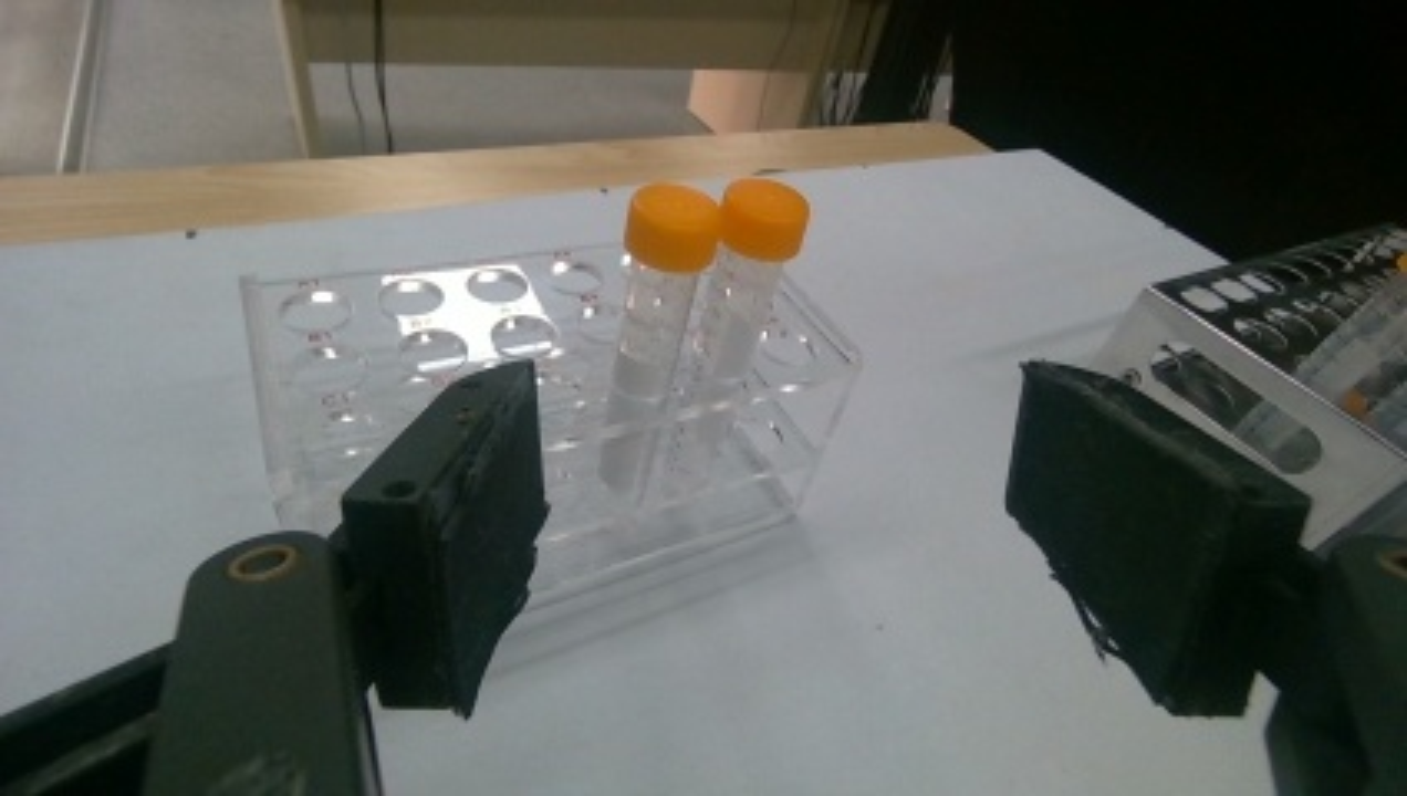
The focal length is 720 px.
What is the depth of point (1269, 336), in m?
0.268
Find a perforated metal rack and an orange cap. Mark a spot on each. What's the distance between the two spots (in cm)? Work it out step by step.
Perforated metal rack: pixel (1219, 333), depth ≈ 26.5 cm
Orange cap: pixel (671, 220), depth ≈ 15.4 cm
Difference in the image plane ≈ 19.9 cm
Depth difference = 26.5 − 15.4 = 11.1 cm
Total distance = √(difference in the image plane² + depth difference²) = √(19.9² + 11.1²) = 22.8 cm
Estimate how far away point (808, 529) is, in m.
0.256
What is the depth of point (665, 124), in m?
2.237
